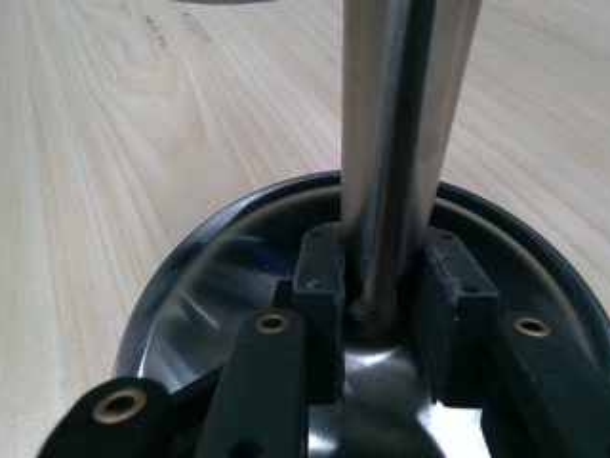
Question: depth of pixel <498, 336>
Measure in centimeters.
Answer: It's 6.5 cm away.

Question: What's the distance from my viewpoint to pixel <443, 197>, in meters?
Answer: 0.159 m, roughly.

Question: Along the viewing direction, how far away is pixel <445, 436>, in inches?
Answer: Looks like 3.2 in.

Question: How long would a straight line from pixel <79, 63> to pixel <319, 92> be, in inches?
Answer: Somewhere around 5.7 in.

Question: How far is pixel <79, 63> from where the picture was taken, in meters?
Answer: It's about 0.250 m away.

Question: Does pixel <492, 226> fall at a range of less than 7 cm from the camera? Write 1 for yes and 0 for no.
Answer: 0

